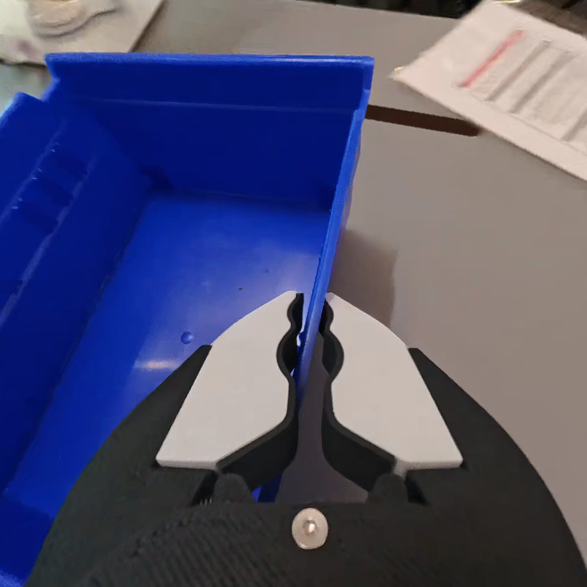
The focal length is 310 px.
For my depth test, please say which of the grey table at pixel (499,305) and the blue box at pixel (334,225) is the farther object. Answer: The grey table.
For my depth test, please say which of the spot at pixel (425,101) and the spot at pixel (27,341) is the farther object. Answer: The spot at pixel (425,101).
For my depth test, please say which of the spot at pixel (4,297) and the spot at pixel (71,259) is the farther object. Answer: The spot at pixel (71,259).
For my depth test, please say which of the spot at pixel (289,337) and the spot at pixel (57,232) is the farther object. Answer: The spot at pixel (57,232).
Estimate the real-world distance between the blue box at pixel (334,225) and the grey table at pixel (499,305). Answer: 7.2 inches.
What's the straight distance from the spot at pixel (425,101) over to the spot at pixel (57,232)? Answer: 13.9 inches.
